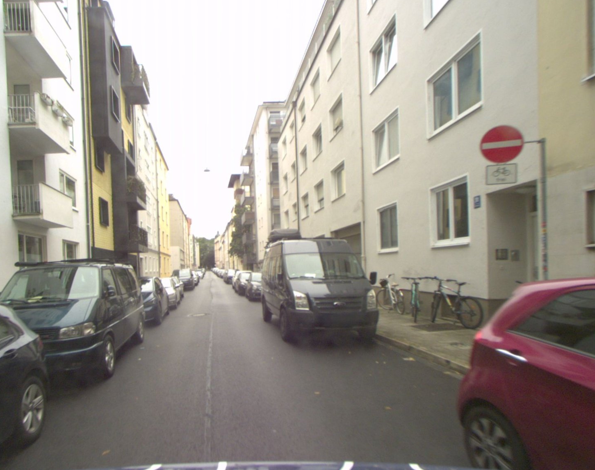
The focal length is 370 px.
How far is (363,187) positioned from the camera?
48.5 feet

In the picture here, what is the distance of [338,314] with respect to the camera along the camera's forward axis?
7444 mm

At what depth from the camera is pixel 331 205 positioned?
18.5 meters

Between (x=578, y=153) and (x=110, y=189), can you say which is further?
(x=110, y=189)

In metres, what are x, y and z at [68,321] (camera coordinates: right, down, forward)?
(-3.14, 1.17, 4.53)

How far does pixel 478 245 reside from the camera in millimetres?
8644

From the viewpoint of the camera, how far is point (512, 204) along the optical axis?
8501 millimetres

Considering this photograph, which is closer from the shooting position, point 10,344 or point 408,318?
point 10,344

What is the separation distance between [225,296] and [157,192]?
21.4 meters

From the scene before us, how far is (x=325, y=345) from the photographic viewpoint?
8.19 m

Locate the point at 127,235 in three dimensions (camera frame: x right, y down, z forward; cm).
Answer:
(-1009, -3, 2068)

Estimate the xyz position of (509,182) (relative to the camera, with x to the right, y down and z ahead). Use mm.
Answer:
(3135, -758, 6633)

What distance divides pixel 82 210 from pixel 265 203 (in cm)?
2767

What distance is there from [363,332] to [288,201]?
892 inches

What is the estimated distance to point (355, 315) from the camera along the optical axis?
24.5ft

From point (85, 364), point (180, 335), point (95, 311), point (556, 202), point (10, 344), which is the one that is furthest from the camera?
point (180, 335)

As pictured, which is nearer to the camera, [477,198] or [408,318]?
[477,198]

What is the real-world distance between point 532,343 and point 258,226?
46.4 metres

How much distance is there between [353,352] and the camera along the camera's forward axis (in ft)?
25.1

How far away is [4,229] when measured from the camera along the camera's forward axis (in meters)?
8.93

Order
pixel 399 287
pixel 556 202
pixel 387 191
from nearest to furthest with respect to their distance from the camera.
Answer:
1. pixel 556 202
2. pixel 399 287
3. pixel 387 191

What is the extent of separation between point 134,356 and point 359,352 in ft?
15.1

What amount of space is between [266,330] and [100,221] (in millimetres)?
12440
